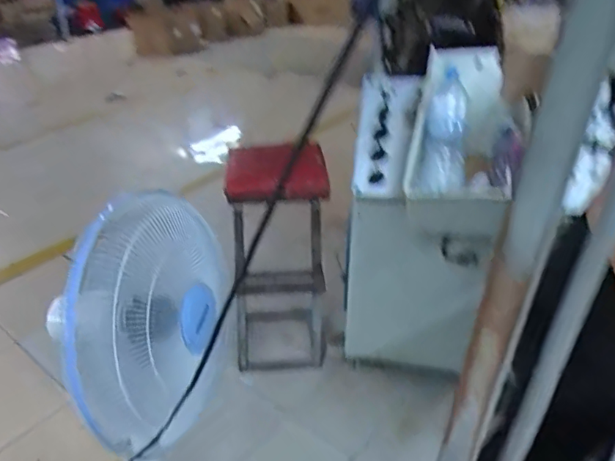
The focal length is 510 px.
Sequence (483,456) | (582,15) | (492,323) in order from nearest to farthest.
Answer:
(582,15)
(492,323)
(483,456)

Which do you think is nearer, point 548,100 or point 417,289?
point 548,100

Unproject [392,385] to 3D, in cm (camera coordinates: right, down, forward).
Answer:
(26.7, 49.4, 163.2)

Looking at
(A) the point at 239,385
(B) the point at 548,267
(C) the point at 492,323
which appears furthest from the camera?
(A) the point at 239,385

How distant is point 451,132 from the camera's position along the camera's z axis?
3.930 ft

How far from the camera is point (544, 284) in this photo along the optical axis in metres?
0.375

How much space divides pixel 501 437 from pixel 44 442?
4.732 feet

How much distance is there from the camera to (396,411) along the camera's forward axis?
1559mm

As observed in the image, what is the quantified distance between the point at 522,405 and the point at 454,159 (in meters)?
0.834

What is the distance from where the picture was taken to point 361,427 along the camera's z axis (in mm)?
1564

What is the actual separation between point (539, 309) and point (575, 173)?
0.367 ft

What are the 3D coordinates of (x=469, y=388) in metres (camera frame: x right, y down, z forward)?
(0.139, 0.136, 0.449)

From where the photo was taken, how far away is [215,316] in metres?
0.879

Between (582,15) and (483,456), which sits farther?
(483,456)

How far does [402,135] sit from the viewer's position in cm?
132.3

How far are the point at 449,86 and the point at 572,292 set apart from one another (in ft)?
2.965

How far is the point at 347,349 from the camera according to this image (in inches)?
66.71

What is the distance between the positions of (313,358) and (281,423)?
0.249 meters

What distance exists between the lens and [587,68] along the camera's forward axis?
0.968 feet

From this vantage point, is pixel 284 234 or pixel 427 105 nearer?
pixel 427 105

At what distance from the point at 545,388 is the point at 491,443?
84mm

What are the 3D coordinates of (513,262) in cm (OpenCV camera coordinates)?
(14.5, 2.2, 37.0)

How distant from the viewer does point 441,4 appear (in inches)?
54.12
